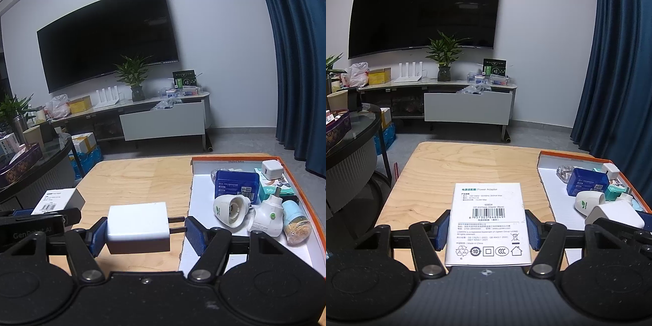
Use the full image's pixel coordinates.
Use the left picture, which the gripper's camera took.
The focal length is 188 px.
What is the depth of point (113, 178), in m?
0.532
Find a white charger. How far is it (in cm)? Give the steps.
Pixel: (137, 228)
Opposite edges: (106, 230), (168, 227)
Size in the image = √((168 − 106)² + (230 − 227)²) = 62 px
True size ≈ 4.3 cm
Distance from the camera = focal length × true size ÷ size in the image = 188 × 4.3 ÷ 62 = 13.0 cm
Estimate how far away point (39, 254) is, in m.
0.064
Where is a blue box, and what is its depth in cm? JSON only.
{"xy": [236, 184], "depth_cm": 32.8}
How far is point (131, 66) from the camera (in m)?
1.297
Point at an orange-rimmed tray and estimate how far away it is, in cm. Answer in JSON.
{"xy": [306, 208], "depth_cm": 23.4}
